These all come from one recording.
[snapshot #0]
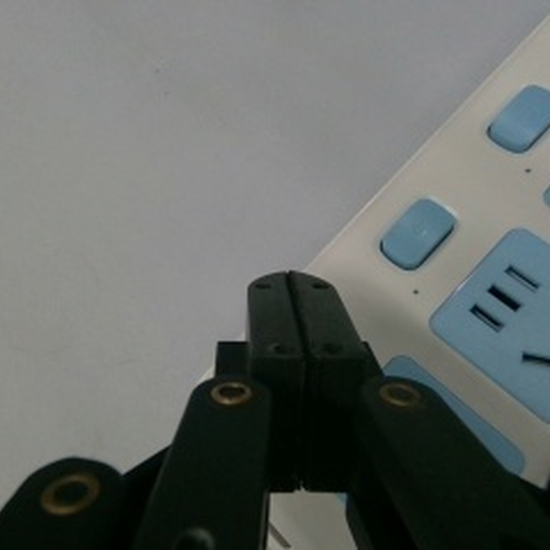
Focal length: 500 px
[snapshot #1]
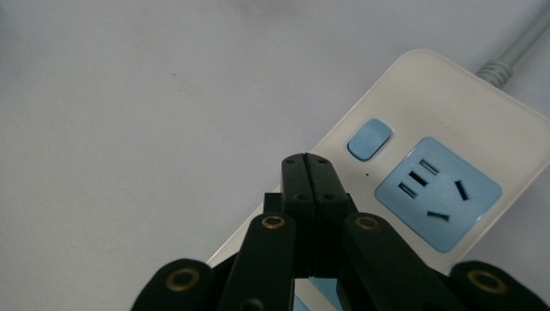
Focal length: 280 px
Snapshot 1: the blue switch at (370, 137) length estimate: 1.9 cm
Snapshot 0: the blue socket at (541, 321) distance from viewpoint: 11.0 cm
